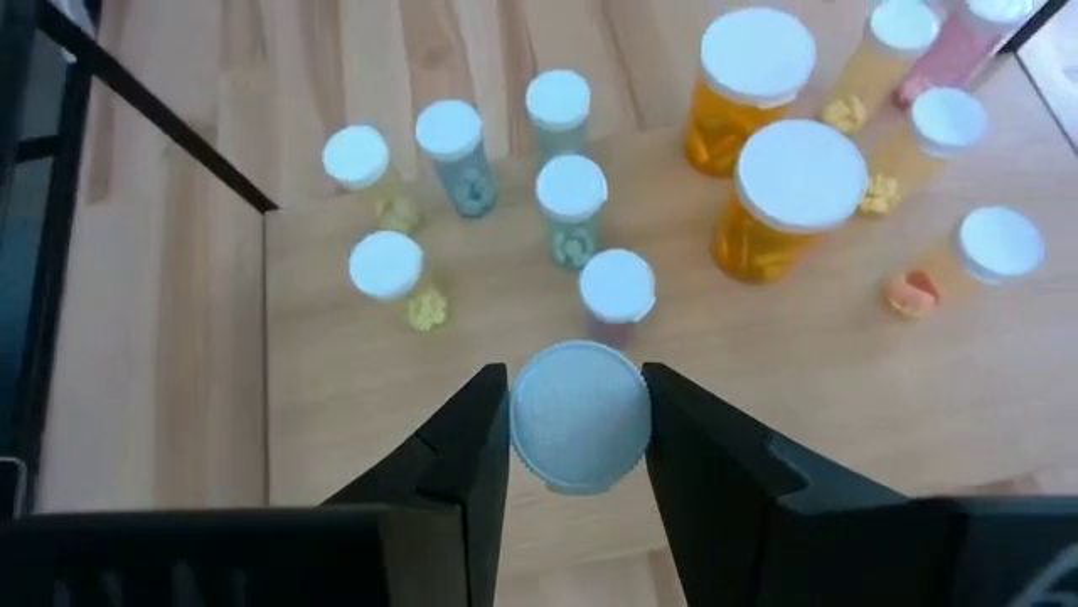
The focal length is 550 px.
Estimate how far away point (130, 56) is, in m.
0.397
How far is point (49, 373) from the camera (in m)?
0.321
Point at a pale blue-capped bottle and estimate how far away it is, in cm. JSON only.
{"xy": [570, 182], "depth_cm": 20.9}
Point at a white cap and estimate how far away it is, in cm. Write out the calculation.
Pixel: (802, 171)
Edges: (736, 176), (866, 176)
Apparent size = 866 - 736 = 130 px
Real size ~ 4.5 cm
Distance from the camera = focal length * real size / apparent size = 550 * 4.5 / 130 = 19.0 cm
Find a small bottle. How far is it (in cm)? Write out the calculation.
Pixel: (447, 123)
Edges: (437, 171), (483, 145)
Apparent size = sqrt((483 - 437)**2 + (171 - 145)**2) = 53 px
Real size ~ 2.3 cm
Distance from the camera = focal length * real size / apparent size = 550 * 2.3 / 53 = 23.9 cm
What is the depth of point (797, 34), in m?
0.217
